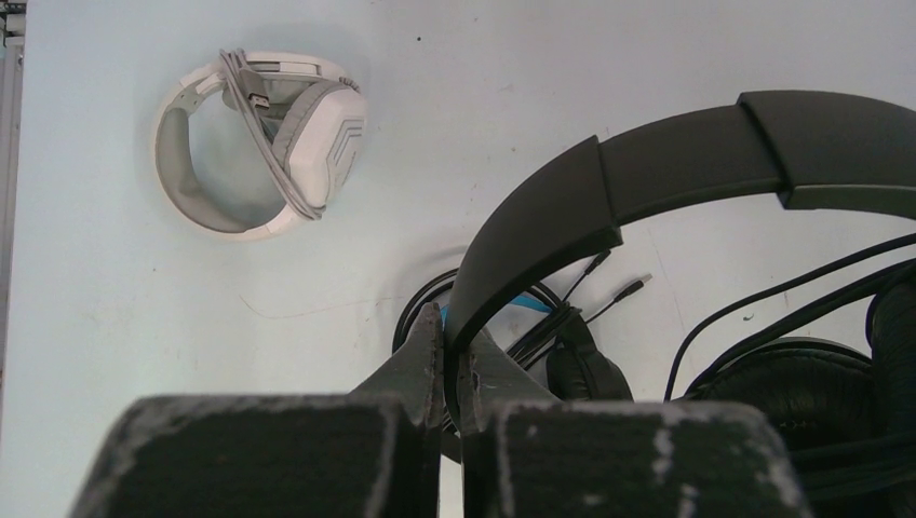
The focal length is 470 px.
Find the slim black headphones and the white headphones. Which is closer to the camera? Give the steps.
Slim black headphones: at (812, 146), depth ~ 7.0 cm
White headphones: at (291, 91), depth ~ 40.7 cm
Compare the depths: 7.0 < 40.7
Answer: slim black headphones
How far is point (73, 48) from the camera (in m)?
0.509
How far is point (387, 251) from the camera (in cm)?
47.4
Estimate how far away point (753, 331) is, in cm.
46.6
